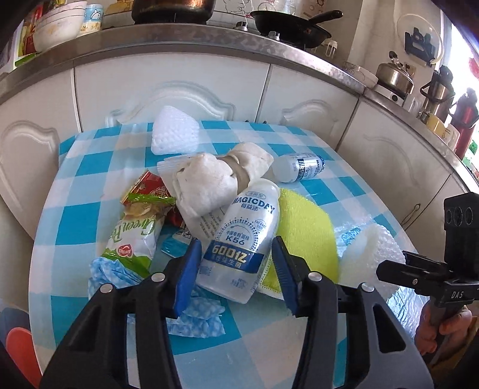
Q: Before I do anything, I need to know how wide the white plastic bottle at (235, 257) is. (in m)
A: 0.037 metres.
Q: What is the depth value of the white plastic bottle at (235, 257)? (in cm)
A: 10.6 centimetres.
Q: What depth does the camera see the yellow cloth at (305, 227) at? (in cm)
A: 16.4 centimetres.
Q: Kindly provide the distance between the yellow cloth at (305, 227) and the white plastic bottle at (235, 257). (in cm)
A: 8.8 centimetres.
